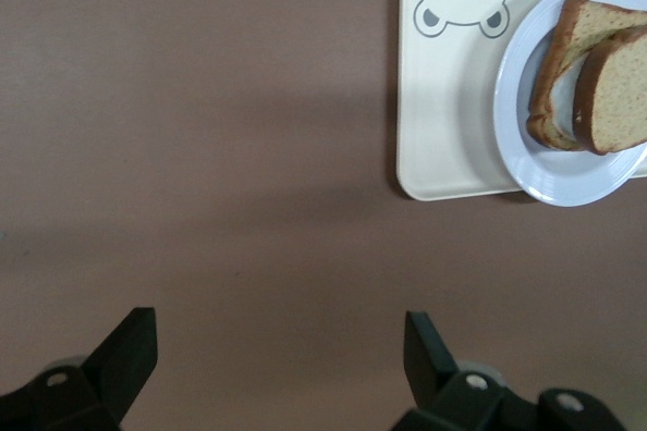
[INFO] jaw tips to the plate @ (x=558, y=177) forward along the gripper's pointing direction: 279 millimetres
[INFO] lateral move to align with the plate: right 271 millimetres
[INFO] the plate vertical alignment error from the gripper's centerline, hand camera: up 34 millimetres
[INFO] the bread @ (x=613, y=96) horizontal side vs hand: right
[INFO] forward distance from fingertips along the tool axis to the bread @ (x=613, y=96): 221 millimetres
[INFO] the bread @ (x=613, y=96) up/down offset (gripper frame): up 113 millimetres
